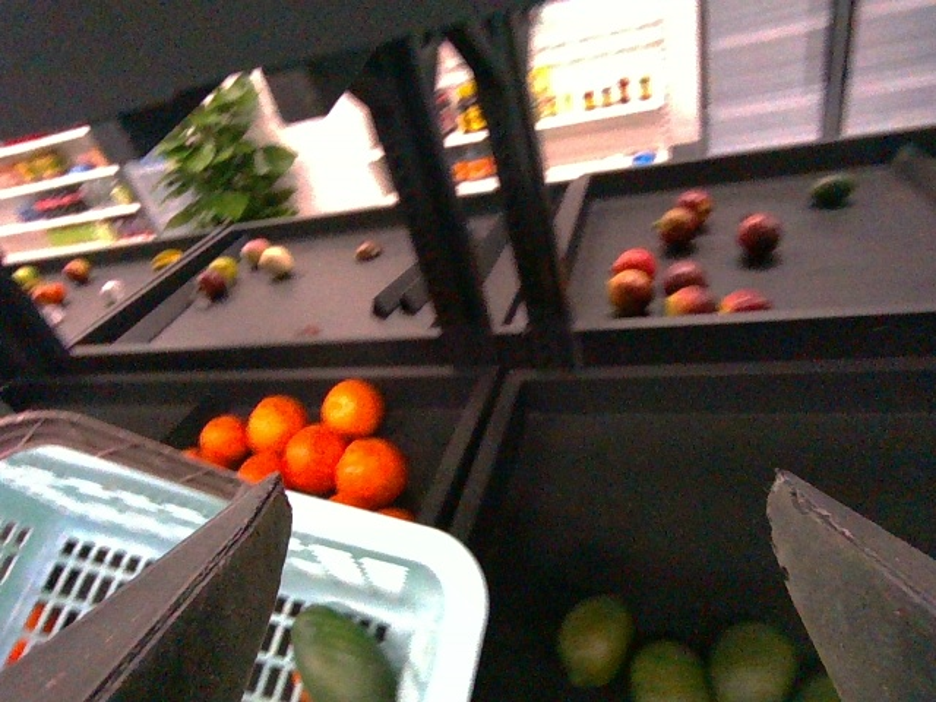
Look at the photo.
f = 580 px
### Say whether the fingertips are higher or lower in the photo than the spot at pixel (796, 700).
higher

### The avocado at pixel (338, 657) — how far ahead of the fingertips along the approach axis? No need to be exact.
approx. 130mm

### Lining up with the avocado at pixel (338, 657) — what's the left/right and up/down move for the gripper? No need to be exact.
left: 85mm, down: 253mm

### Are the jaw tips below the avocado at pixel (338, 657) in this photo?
no

